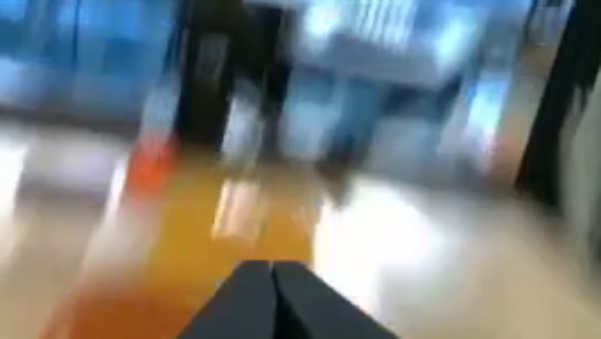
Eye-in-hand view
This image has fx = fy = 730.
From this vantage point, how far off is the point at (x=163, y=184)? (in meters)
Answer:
About 0.650 meters
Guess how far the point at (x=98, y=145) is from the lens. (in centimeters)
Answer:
About 73.5 centimeters
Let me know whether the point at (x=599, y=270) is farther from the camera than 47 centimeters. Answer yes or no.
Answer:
Yes
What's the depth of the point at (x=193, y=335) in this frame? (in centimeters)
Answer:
About 7.7 centimeters
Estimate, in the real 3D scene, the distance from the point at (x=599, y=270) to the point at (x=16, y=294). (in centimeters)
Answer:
About 51.7 centimeters
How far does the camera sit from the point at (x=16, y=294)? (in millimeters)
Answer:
About 448 millimeters
